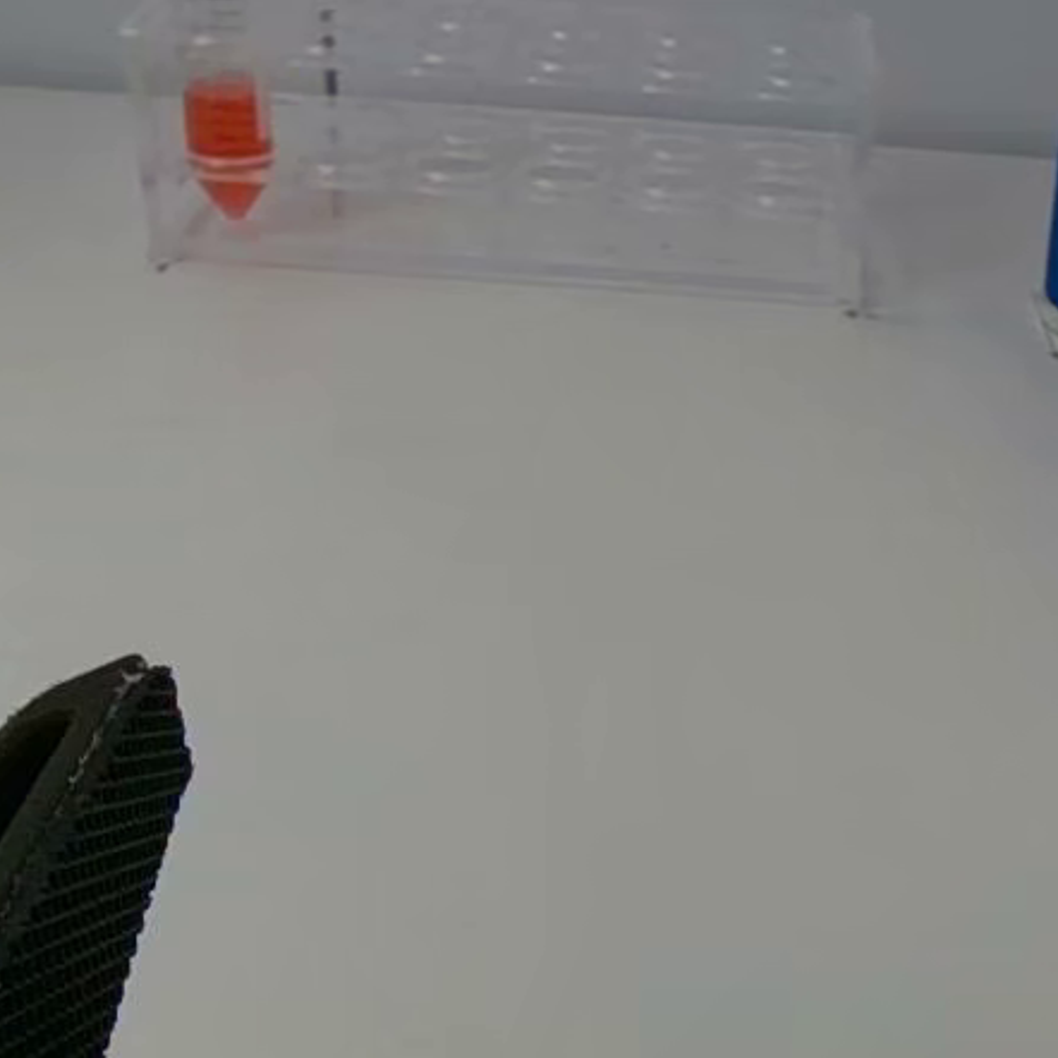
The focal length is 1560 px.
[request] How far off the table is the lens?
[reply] Roughly 0.213 m.
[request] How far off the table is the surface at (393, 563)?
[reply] Roughly 0.000 m.
